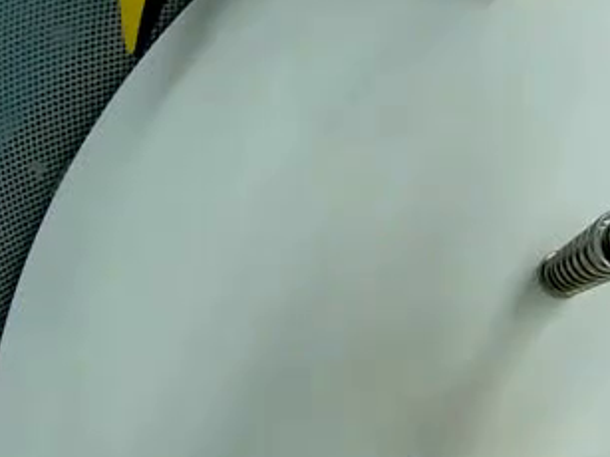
Q1. I'm checking: point (283, 66) further than 100 mm from the camera? Yes or no?
A1. yes

Q2. What's the camera depth reading for point (581, 281)?
A2. about 105 mm

Q3. At what distance from the camera does point (523, 378) appear?
A3. about 123 mm

Q4. I want to know how far point (227, 304) is from the camera.
A4. about 159 mm

Q5. please estimate depth for point (432, 108)
A5. about 157 mm

Q6. Estimate the camera's range to point (277, 219).
A6. about 162 mm

Q7. Give me the depth of point (122, 334).
A7. about 170 mm

